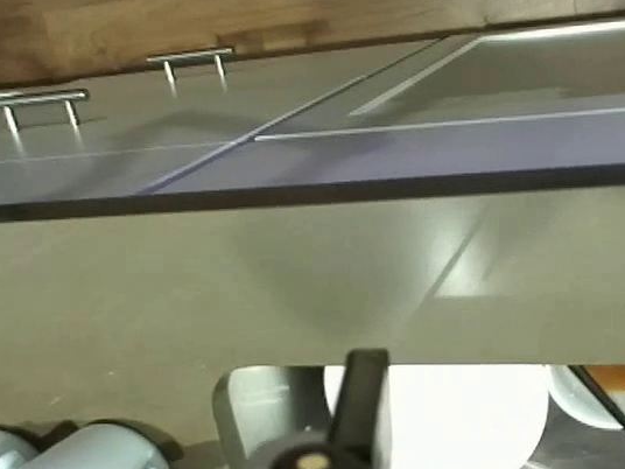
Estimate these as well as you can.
| nearer to lens (pixel [206, 383] / pixel [486, 183]) | Pixel [486, 183]. |
| measured depth of pixel [501, 309] | 0.424 m. |
| estimated depth of pixel [412, 201] | 0.424 m. |
| distance camera to pixel [381, 21] | 1.459 m. |
